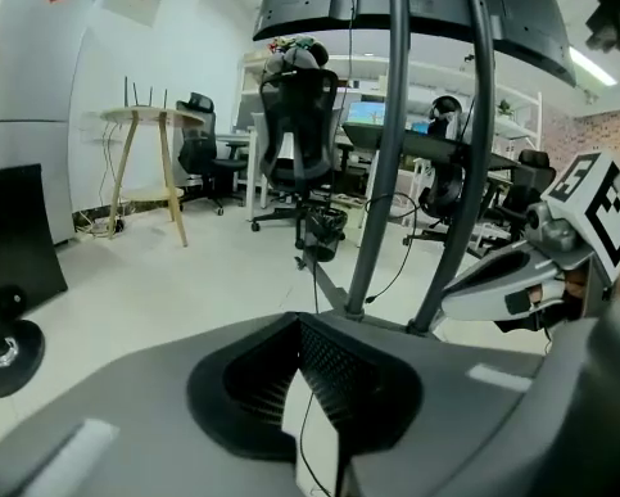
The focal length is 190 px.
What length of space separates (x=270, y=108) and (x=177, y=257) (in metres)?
1.02

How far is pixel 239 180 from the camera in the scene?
2.44 meters

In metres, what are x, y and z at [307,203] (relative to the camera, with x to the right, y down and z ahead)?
(-0.016, -0.318, 1.343)

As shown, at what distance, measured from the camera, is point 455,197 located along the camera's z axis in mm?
1073

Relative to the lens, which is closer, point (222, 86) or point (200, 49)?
point (200, 49)

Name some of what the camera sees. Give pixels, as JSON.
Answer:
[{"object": "dark screen", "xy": [438, 8]}]

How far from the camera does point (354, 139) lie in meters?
0.52

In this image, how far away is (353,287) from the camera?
509mm

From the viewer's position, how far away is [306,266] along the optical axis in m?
0.99

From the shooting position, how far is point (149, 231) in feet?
3.32

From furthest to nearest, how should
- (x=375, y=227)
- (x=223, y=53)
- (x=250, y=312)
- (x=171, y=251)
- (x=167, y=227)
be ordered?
1. (x=223, y=53)
2. (x=167, y=227)
3. (x=171, y=251)
4. (x=250, y=312)
5. (x=375, y=227)

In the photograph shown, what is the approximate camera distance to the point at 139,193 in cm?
79.7

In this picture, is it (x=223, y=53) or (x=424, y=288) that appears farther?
(x=223, y=53)

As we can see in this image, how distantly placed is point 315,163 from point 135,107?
945 millimetres

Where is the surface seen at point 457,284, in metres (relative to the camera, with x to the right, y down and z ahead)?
(0.138, 0.037, 0.161)

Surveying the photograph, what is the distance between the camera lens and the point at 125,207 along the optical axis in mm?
1114

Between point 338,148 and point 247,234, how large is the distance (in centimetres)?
83.8

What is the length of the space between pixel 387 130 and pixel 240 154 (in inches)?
77.81
